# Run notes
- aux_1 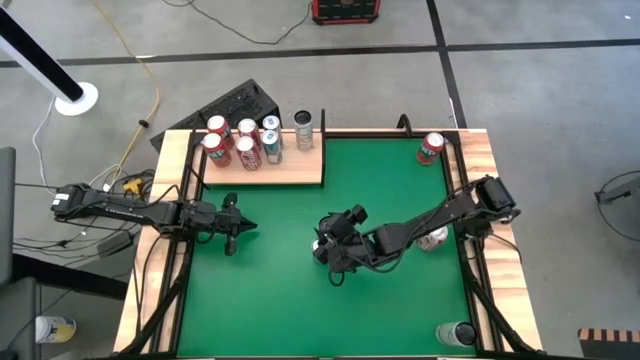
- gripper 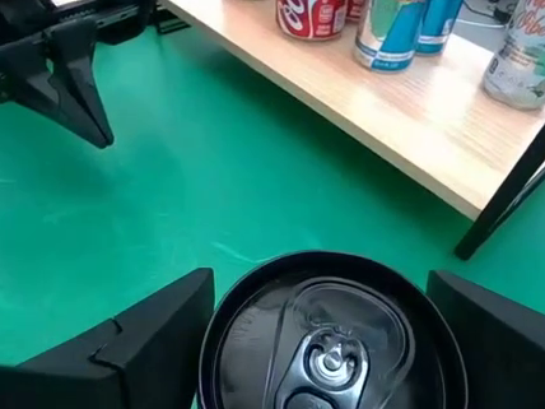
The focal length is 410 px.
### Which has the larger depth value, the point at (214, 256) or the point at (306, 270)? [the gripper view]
point at (214, 256)

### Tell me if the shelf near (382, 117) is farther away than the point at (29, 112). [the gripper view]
no

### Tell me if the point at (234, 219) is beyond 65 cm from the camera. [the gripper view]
no

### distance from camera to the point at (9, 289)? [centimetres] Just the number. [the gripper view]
26.3

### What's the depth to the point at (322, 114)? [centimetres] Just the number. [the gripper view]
33.7

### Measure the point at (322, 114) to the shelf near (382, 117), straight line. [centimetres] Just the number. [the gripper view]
4.8

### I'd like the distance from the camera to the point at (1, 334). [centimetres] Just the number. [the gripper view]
24.4

